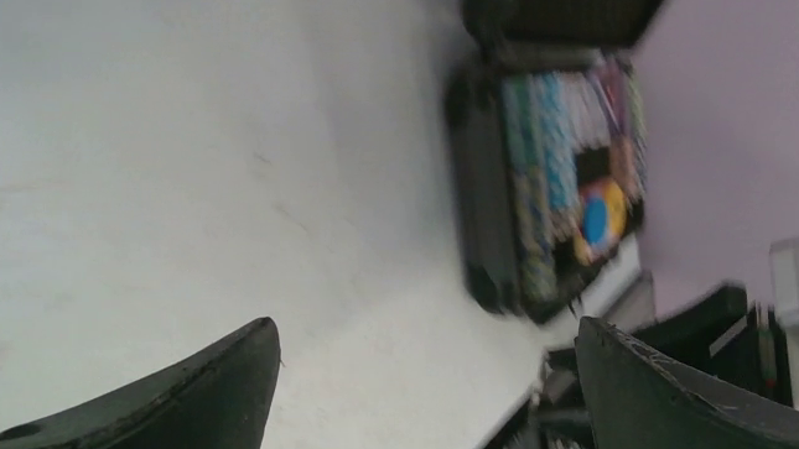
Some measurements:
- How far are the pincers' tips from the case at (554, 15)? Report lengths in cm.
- 40.8 cm
